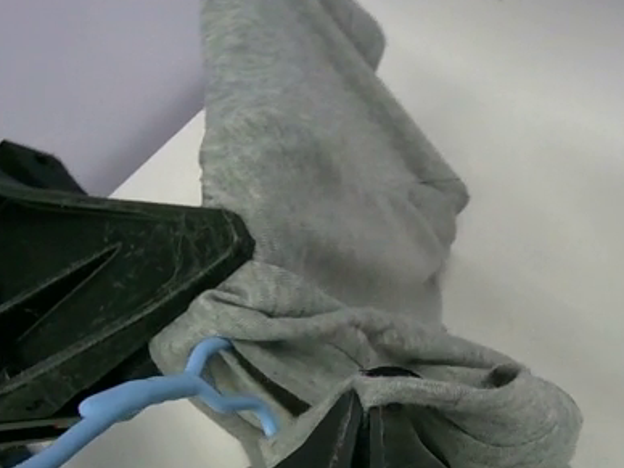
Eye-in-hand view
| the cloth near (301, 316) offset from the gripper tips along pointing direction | 23 millimetres |
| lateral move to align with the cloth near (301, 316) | Left by 17 millimetres |
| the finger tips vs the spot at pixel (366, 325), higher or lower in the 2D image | Lower |
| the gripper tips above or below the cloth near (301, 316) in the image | Below |
